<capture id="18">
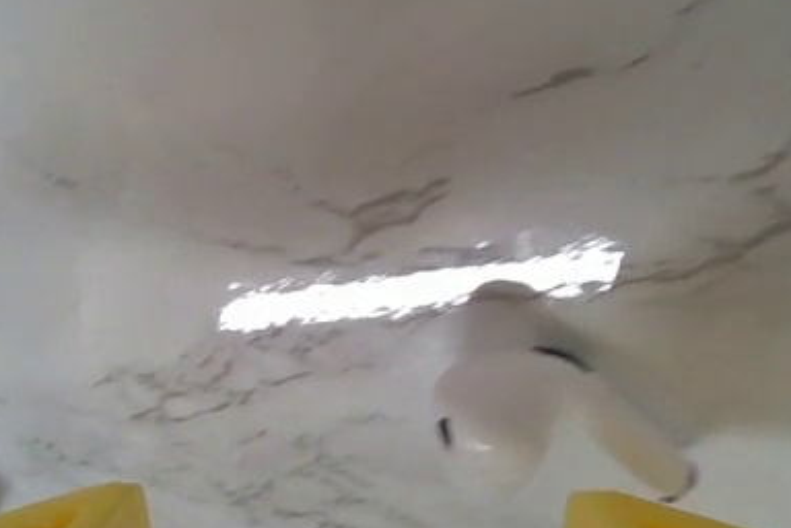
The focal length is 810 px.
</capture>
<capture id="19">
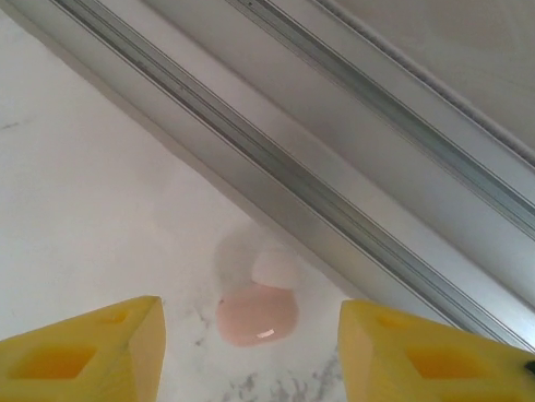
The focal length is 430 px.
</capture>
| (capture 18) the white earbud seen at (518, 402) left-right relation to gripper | right |
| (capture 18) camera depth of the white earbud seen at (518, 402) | 4 inches |
